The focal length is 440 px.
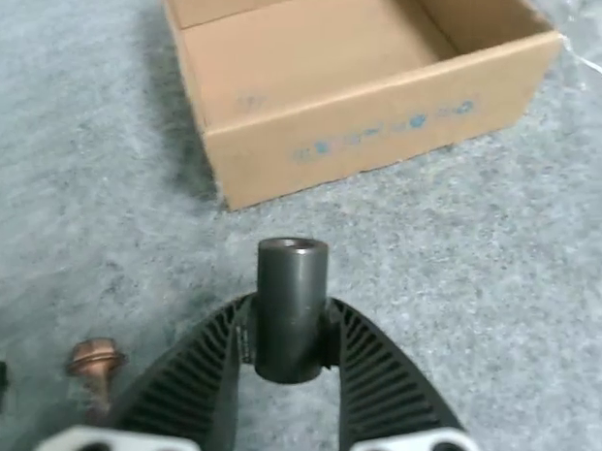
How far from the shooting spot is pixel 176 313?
0.598 ft

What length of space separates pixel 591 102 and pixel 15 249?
295mm

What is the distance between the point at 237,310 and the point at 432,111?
5.01 inches

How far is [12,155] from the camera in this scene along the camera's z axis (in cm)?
23.7

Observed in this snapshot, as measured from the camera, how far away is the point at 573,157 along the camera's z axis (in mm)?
208

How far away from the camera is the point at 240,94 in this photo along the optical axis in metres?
0.244

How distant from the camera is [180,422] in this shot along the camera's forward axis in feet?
0.265

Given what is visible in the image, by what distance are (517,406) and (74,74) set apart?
0.287 m

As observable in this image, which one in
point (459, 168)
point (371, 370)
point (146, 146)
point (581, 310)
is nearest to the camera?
point (371, 370)

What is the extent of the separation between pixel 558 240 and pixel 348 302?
0.311 ft

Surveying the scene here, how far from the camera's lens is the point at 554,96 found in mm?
230

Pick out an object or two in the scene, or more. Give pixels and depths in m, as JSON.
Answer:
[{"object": "cardboard box", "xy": [359, 90], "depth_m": 0.169}]

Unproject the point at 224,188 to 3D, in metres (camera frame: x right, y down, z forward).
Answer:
(-0.033, -0.016, 0.187)

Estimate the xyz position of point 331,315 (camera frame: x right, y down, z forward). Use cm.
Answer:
(0.8, 2.5, 11.9)

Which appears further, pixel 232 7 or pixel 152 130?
pixel 232 7

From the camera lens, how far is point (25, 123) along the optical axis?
249mm

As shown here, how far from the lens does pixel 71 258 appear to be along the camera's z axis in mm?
201

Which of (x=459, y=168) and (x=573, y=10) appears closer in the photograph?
(x=459, y=168)
